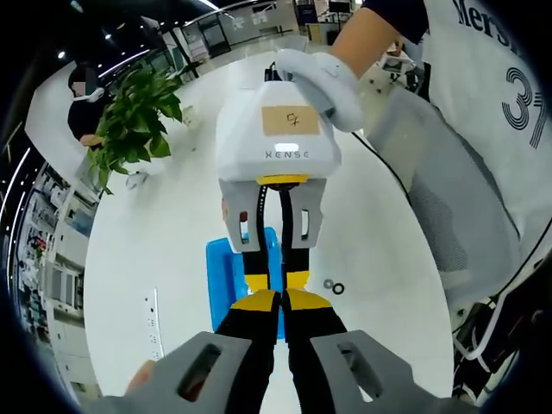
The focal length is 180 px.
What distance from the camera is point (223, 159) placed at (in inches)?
3.12

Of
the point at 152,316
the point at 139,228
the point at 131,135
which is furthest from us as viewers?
the point at 139,228

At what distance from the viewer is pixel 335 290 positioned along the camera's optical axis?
10.01 inches

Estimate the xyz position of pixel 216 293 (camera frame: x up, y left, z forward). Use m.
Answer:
(-0.138, 0.099, 0.254)

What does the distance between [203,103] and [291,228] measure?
877 millimetres

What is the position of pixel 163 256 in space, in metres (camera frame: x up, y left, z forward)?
(-0.117, 0.271, 0.353)

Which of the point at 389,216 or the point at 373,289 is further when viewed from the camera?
the point at 389,216

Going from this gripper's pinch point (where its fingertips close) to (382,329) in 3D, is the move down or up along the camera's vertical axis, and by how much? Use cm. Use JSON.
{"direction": "down", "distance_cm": 13.3}

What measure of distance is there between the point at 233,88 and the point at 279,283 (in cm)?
87.0

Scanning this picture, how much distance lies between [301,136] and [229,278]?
28.9cm

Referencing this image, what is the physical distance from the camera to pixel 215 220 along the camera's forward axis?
0.369m

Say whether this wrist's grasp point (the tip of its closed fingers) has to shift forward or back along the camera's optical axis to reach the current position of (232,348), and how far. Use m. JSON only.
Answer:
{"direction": "back", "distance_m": 0.068}

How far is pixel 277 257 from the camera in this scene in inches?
11.28

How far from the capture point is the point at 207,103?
27.86 inches

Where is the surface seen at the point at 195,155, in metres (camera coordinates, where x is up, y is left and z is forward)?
(0.159, 0.259, 0.505)

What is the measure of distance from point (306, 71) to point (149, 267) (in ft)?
1.583

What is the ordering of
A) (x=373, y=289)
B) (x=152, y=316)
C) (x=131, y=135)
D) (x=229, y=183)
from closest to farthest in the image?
(x=229, y=183), (x=373, y=289), (x=152, y=316), (x=131, y=135)

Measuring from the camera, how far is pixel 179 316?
27.6cm

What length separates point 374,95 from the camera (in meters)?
1.661

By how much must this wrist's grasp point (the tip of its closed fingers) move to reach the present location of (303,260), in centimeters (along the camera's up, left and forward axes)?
(1.2, -1.7, 3.5)

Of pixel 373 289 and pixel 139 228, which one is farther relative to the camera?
pixel 139 228

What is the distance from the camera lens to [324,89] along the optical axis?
7.5 cm

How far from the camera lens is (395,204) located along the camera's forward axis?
0.296 meters

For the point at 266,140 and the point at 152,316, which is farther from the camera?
the point at 152,316

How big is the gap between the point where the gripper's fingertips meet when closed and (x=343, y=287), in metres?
0.182

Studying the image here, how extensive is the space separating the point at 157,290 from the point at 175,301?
0.065m

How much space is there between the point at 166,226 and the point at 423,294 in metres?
0.569
